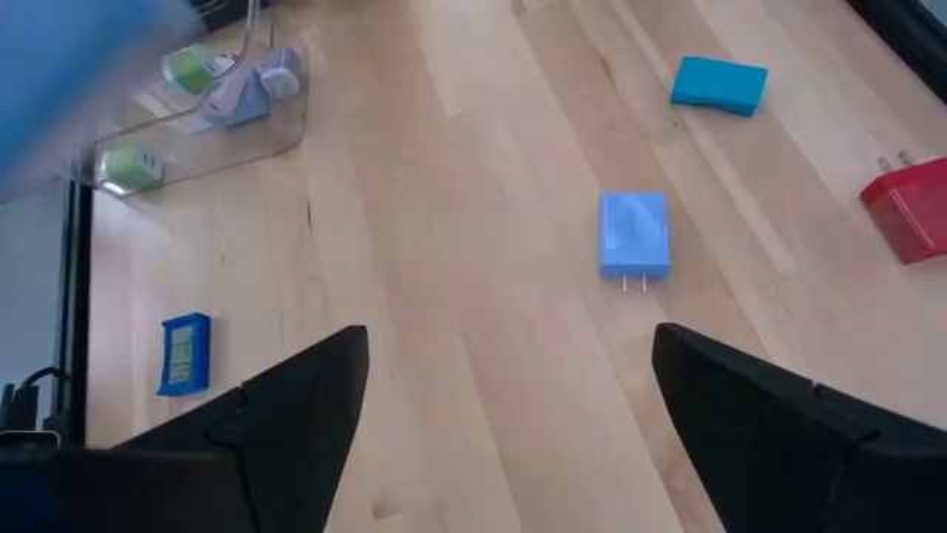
(1) Is the tool tip left of the red block at (906, 197)? Write 1 for yes and 0 for no.
Solution: 1
(2) Left of the end effector or right of it, where's the light blue rectangular block at (632, 212)?
Solution: Right
(3) Suppose you drive the end effector forward by 50 cm. Would you still come up short of the red block at (906, 197)? Write 1 for yes and 0 for no.
Solution: 0
